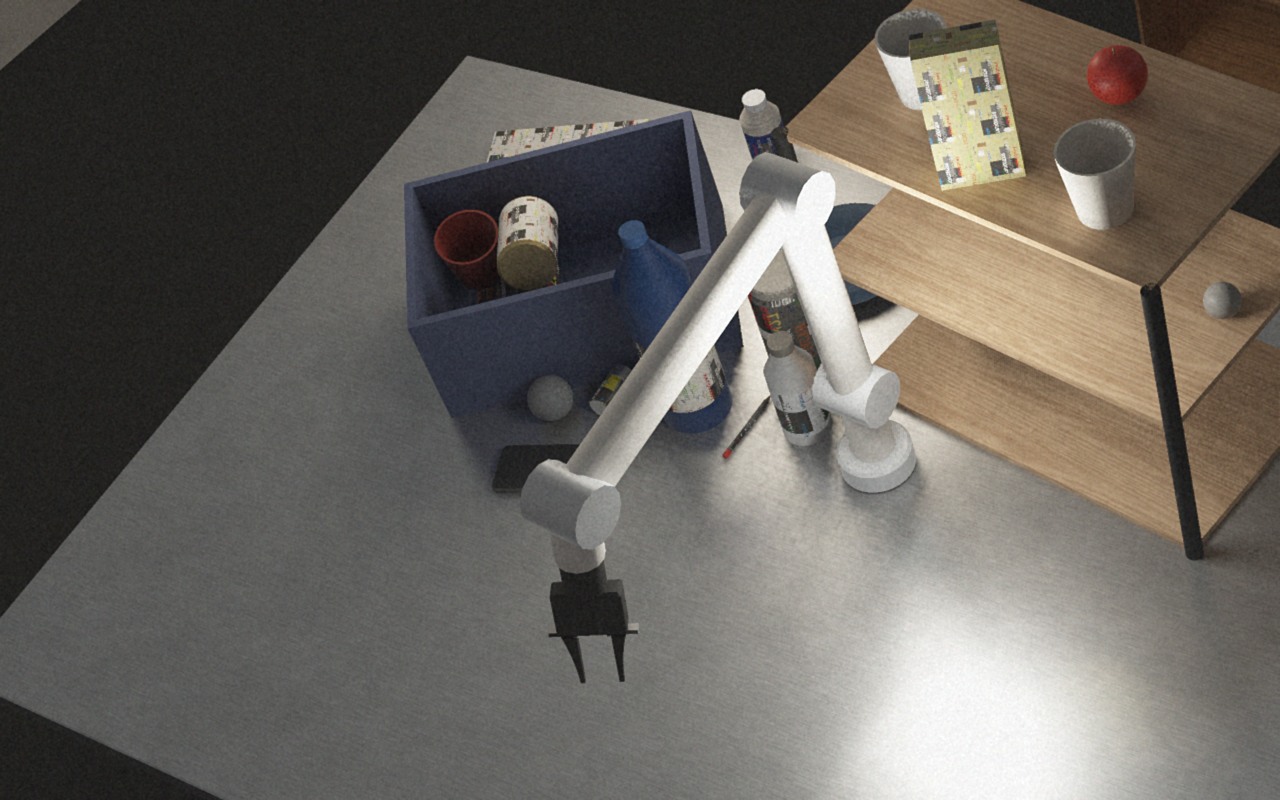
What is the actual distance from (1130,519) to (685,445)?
1.816ft

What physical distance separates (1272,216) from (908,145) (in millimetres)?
1701

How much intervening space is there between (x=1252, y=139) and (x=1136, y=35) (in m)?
2.07

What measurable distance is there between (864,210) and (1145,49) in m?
0.61

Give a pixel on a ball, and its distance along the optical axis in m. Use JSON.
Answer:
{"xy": [550, 398], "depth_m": 3.120}

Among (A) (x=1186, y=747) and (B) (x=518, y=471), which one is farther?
(B) (x=518, y=471)

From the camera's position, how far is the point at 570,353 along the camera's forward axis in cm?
314.2

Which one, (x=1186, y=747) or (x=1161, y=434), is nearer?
(x=1186, y=747)

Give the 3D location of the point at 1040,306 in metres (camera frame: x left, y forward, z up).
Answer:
(-0.436, 2.780, 0.102)

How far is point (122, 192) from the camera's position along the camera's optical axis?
505.0cm

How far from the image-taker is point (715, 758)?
9.092ft

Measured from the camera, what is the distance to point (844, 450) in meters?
2.96

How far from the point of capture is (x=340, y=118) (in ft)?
16.48

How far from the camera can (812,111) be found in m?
2.77

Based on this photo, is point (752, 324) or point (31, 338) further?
point (31, 338)

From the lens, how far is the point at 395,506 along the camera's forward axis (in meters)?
3.14

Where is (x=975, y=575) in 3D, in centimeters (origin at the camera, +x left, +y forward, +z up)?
(-37.3, 284.0, -19.5)

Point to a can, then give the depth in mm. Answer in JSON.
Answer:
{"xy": [527, 243], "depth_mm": 3098}

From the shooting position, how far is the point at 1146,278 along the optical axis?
248.7 centimetres
